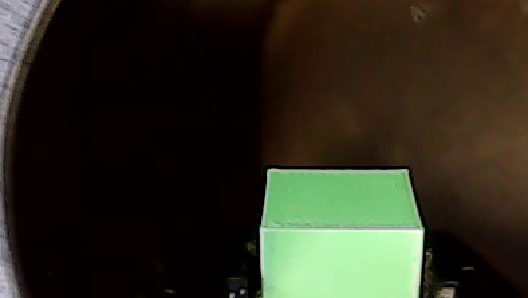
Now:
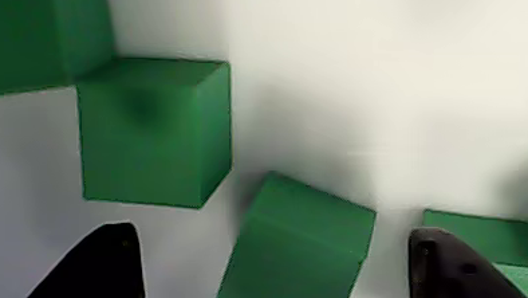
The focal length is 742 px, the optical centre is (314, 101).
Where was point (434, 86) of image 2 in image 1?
out of view
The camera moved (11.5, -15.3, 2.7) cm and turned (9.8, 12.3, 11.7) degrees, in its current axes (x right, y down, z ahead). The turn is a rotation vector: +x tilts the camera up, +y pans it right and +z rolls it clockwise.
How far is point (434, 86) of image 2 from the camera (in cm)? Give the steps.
Same point in image 1: out of view, so can't triangulate
Estimated depth: about 12.7 cm
